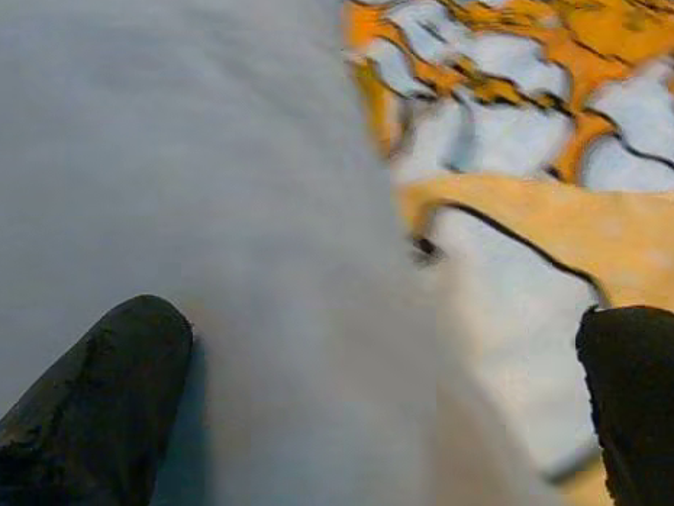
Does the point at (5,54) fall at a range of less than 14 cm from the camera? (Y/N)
N
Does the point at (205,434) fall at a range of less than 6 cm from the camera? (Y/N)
N
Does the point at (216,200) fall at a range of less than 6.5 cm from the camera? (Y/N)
N
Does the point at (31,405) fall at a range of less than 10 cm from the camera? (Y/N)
Y
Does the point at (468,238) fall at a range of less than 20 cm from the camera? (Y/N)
N
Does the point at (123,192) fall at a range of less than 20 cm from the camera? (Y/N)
Y
